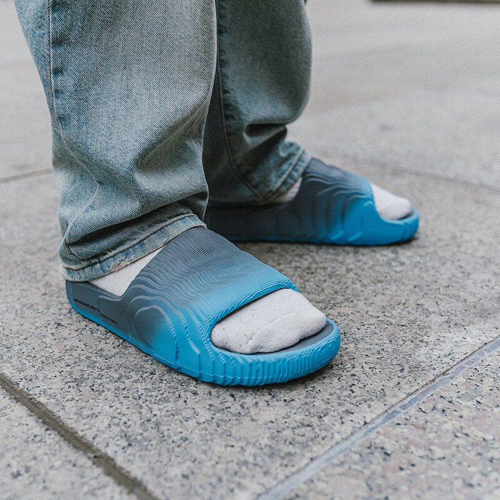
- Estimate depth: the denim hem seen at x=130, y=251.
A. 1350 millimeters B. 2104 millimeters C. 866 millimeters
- C
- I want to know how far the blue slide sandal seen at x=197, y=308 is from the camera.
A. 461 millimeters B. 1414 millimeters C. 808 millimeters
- C
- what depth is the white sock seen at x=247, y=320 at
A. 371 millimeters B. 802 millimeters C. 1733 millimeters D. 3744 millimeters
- B
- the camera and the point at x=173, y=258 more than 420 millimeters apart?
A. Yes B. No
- A
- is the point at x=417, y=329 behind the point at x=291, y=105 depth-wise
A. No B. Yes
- A
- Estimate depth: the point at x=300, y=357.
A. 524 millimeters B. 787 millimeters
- B
